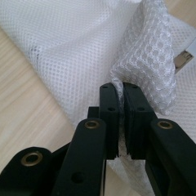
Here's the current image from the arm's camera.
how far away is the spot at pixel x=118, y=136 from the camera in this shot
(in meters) approx. 0.085 meters
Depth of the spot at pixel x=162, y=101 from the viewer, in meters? approx. 0.111 meters
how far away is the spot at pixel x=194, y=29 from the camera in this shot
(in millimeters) approx. 205 millimeters
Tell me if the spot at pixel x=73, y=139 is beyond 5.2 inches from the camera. no
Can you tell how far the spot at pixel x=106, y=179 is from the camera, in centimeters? approx. 15.5 centimeters
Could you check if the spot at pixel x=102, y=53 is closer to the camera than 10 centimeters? no
